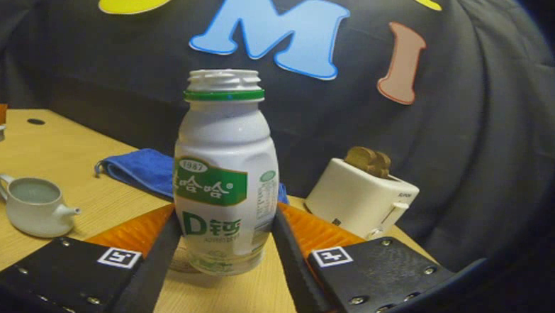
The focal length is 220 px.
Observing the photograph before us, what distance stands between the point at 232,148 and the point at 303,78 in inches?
17.53

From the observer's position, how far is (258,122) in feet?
0.343

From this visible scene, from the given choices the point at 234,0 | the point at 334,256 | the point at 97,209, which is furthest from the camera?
the point at 234,0

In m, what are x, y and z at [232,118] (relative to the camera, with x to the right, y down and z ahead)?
(-0.020, -0.020, 0.096)

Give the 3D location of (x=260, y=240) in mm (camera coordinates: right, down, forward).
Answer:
(-7, 64, 133)

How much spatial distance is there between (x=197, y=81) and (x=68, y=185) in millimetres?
313

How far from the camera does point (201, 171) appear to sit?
0.095m

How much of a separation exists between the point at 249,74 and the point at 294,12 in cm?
48.7

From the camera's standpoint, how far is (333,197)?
42.2 centimetres

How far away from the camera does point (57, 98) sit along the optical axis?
39.1 centimetres

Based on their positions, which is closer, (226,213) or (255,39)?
(226,213)

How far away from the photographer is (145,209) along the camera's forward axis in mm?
274

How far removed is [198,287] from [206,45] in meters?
0.534

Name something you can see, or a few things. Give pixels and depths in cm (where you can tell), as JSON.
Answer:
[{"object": "water bottle", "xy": [225, 174]}, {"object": "blue towel", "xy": [139, 172], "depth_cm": 33.2}]

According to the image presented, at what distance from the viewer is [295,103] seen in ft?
1.649

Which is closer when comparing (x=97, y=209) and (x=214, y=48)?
(x=97, y=209)

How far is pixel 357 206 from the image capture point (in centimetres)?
35.9

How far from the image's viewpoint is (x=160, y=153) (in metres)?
0.484
